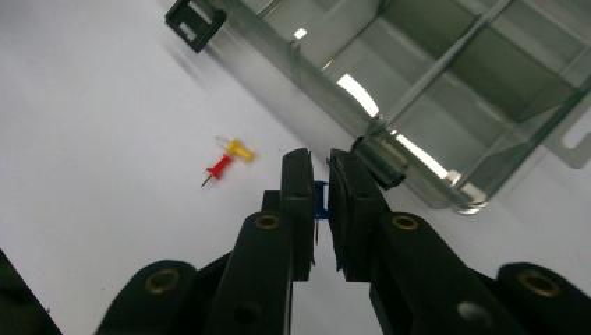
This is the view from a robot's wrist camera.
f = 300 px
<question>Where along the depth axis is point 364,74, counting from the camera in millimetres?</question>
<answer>167 mm</answer>
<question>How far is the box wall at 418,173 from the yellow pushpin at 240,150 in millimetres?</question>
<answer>88 mm</answer>
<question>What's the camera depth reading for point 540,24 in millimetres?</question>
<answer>165 mm</answer>
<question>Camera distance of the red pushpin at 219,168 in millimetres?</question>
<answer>158 mm</answer>
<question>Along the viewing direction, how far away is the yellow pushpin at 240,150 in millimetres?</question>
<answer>159 mm</answer>
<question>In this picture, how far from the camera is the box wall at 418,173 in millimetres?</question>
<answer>118 mm</answer>
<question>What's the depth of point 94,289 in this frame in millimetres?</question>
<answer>156 mm</answer>
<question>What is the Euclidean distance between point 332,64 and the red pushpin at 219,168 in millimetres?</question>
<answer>84 mm</answer>
